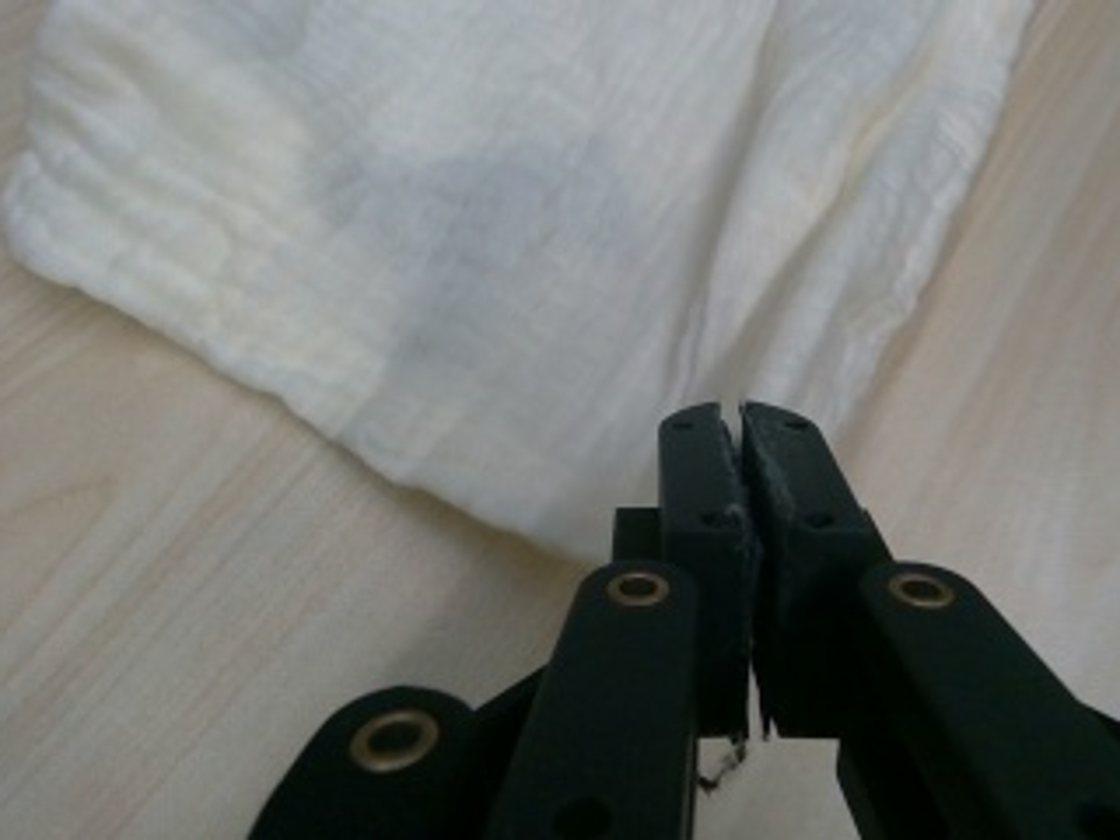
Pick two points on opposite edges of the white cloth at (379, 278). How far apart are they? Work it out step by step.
True size ≈ 18.8 cm
Edges: (50, 278), (925, 278)
Size in pixels = 925 - 50 = 875 px
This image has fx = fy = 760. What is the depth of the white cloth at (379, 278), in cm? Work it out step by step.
Distance from the camera = focal length × true size / size in pixels = 760 × 18.8 / 875 = 16.3 cm
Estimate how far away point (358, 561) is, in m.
0.14
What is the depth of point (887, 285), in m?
0.17
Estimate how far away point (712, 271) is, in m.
0.17
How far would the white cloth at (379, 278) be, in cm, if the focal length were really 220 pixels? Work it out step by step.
Distance from the camera = focal length × true size / size in pixels = 220 × 18.8 / 875 = 4.7 cm
